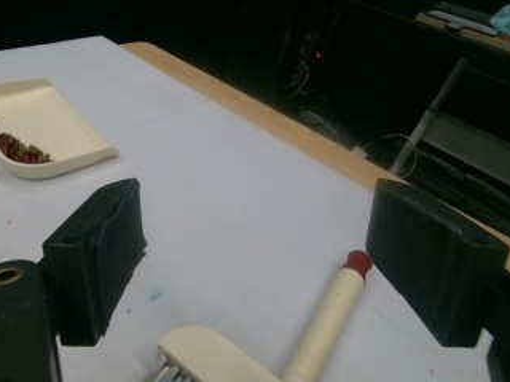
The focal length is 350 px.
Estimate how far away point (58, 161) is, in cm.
32.2
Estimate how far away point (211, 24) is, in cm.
151.4
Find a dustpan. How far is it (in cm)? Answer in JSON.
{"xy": [23, 105], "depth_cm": 41.3}
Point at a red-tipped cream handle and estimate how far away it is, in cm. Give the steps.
Location: (316, 346)
Edge pixels: (316, 313), (342, 325)
Apparent span = √((342 - 316)² + (325 - 313)²) = 29 px
Real span ≈ 2.0 cm
Depth = focal length · real span / apparent span = 350 · 2.0 / 29 = 24.1 cm
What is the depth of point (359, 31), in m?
1.694
